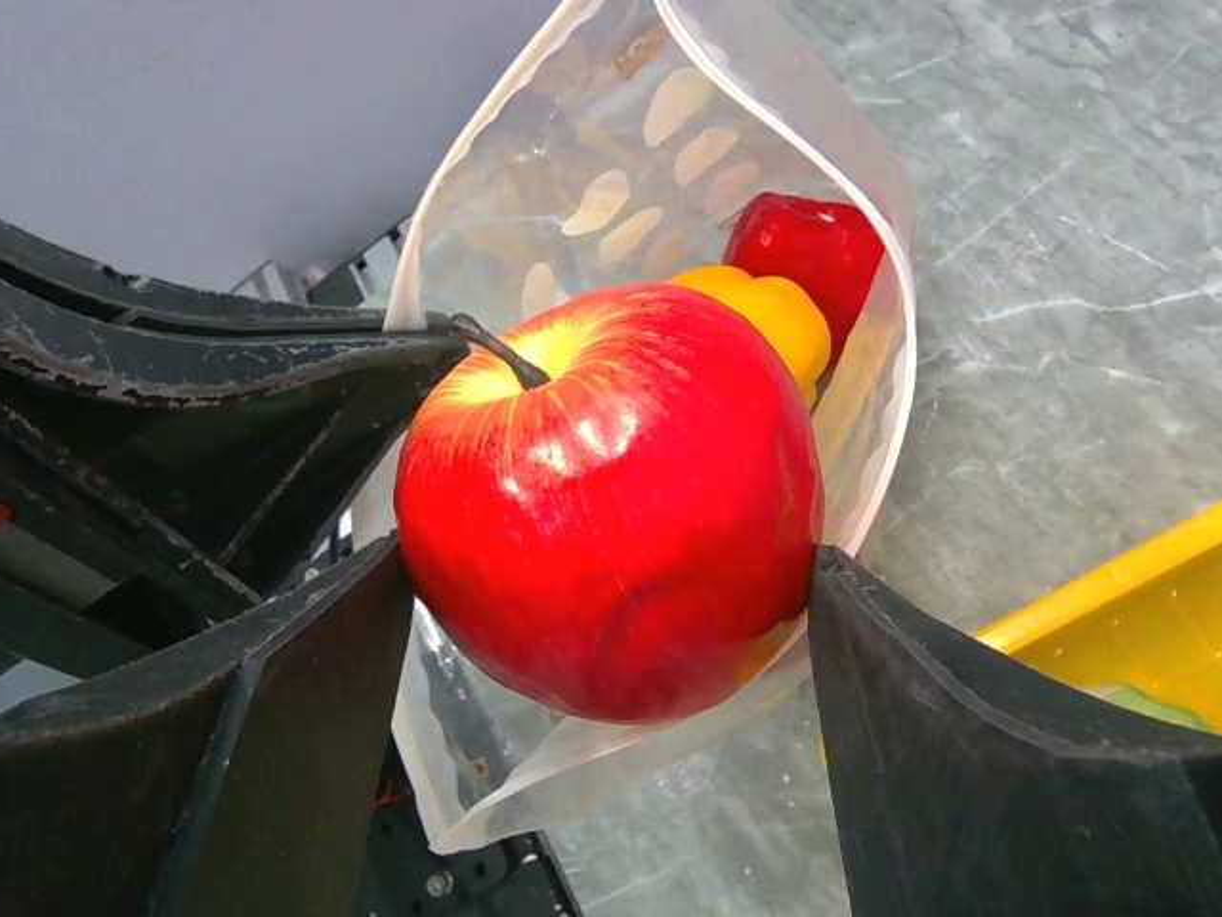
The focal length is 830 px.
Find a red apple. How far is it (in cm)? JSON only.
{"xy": [611, 482], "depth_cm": 12.5}
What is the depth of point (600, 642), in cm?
12.8
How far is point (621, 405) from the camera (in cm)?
12.7
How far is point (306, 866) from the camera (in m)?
0.101
